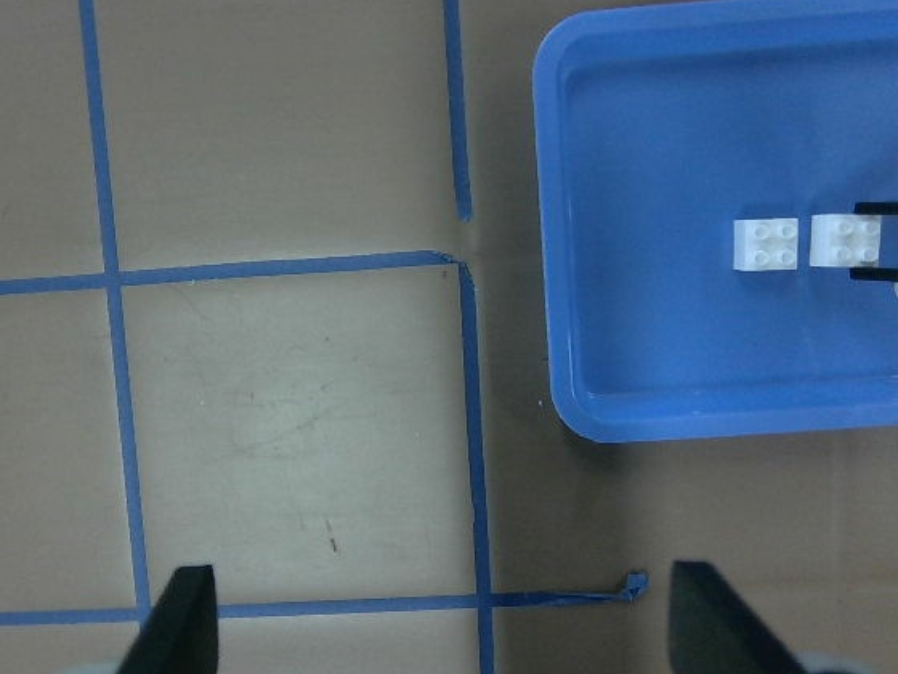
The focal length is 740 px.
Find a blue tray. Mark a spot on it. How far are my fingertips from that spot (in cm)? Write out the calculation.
Where the fingertips would meet: at (446, 570), depth ≈ 16.0 cm
Blue tray: at (690, 117), depth ≈ 48.0 cm
Ahead = object depth − fingertip depth = 48.0 − 16.0 = 32.0 cm
Right of the fingertips ≈ 18.1 cm
Down from the fingertips ≈ -17.7 cm
Straight-line distance = √(ahead² + right² + down²) = √(32.0² + 18.1² + (-17.7)²) = 40.8 cm
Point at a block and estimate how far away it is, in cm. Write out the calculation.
Position in the image: (764, 241)
Opposite edges: (765, 219), (765, 270)
Size in pixels = 270 − 219 = 51 px
Real size ≈ 3.2 cm
Distance from the camera = focal length × real size ÷ size in pixels = 740 × 3.2 ÷ 51 = 46.4 cm
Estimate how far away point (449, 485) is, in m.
0.514
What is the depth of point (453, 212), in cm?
49.7
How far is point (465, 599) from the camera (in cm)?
52.0
